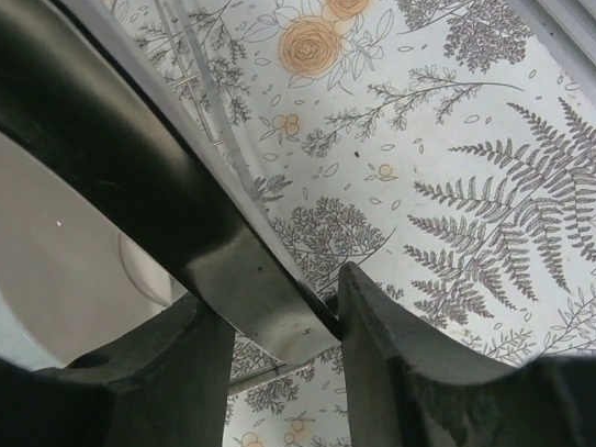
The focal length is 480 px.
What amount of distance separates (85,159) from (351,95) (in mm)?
243

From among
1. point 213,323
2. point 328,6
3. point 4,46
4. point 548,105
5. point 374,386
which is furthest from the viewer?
point 328,6

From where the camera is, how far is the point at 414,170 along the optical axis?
28.1cm

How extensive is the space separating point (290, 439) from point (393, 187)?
0.16 metres

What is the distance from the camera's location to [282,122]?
0.968 ft

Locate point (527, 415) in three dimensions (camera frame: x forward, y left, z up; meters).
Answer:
(0.036, -0.017, -0.015)

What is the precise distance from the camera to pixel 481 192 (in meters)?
0.27

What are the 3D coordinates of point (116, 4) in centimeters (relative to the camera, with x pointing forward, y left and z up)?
(32.0, 12.5, 15.1)

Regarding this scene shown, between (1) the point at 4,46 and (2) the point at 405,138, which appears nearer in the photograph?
(1) the point at 4,46

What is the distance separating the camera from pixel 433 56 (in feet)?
0.94

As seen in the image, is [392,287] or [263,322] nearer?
[263,322]

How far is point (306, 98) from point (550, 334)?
19.5cm

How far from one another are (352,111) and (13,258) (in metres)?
0.20

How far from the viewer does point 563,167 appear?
269mm

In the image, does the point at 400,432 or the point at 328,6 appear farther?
the point at 328,6

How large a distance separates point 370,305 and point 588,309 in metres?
0.21

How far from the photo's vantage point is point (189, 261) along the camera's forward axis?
0.09 m

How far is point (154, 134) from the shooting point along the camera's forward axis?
0.220 feet

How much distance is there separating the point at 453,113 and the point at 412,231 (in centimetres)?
7.4

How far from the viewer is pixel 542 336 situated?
0.26 meters

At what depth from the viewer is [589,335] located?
0.849 feet

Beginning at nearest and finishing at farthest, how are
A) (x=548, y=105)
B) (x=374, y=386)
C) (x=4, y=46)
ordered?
1. (x=4, y=46)
2. (x=374, y=386)
3. (x=548, y=105)

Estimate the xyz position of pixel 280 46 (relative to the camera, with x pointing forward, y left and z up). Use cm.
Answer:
(30.0, 1.1, 11.3)
